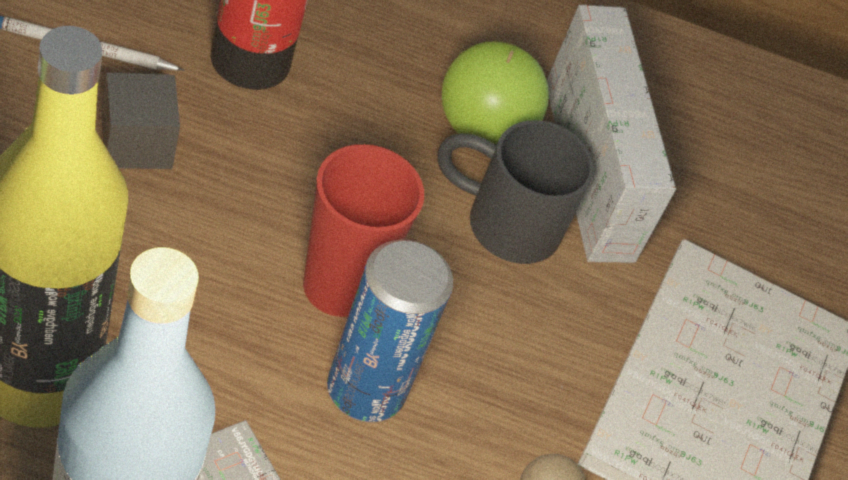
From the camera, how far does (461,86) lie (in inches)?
48.48

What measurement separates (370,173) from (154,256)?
0.351 meters

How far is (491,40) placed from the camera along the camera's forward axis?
1.344 metres

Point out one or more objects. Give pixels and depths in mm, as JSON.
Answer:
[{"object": "can", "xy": [389, 329], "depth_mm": 1026}, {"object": "box", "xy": [611, 133], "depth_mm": 1193}]

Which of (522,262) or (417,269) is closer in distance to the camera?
(417,269)

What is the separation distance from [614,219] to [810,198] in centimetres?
20.7

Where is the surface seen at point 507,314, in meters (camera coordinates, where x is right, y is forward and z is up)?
(0.057, 1.190, -0.051)

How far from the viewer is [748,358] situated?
1.193 m

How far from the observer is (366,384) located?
1.075m

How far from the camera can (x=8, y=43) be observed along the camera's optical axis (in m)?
1.232

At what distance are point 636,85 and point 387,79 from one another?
0.626ft

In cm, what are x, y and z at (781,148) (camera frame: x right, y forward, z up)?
(27.7, 134.6, 7.1)

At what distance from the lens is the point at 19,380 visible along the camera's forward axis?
1.016 meters

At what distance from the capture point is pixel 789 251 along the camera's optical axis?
4.212ft

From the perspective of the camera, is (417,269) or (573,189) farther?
(573,189)

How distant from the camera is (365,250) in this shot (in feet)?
3.558

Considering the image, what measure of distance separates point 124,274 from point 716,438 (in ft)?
1.328
